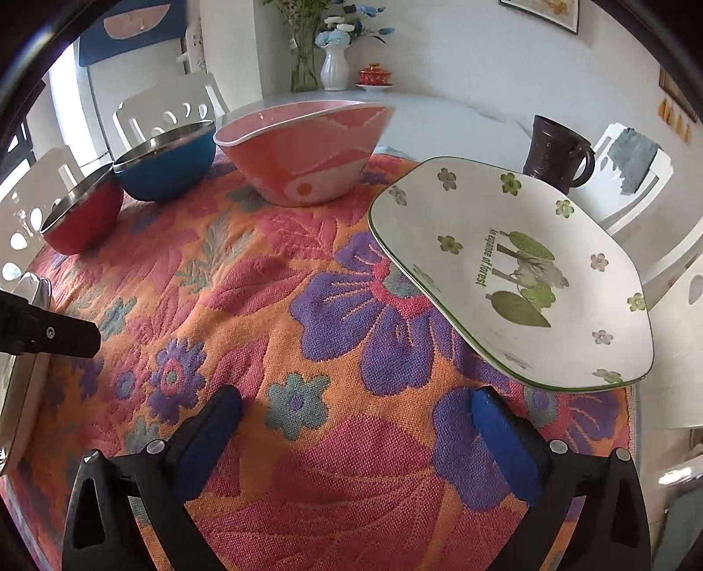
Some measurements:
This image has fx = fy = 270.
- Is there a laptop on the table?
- No, there is no laptop on the table.
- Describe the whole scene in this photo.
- A table covered with a colourful floral cloth holds a white plate with a leafy design, a dark mug and several bowls in pink, blue and red. White chairs stand around the table, and a white vase with flowers is in the background. Dark gripper fingers with blue pads show at the bottom of the view.
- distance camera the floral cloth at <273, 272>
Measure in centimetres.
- about 15.7 centimeters
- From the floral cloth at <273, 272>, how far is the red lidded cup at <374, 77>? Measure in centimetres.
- about 80.8 centimeters
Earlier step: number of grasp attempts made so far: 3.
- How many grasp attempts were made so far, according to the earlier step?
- 3 attempts
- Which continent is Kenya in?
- Kenya is in Africa.
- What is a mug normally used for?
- A mug is normally used for drinking hot drinks such as coffee or tea.
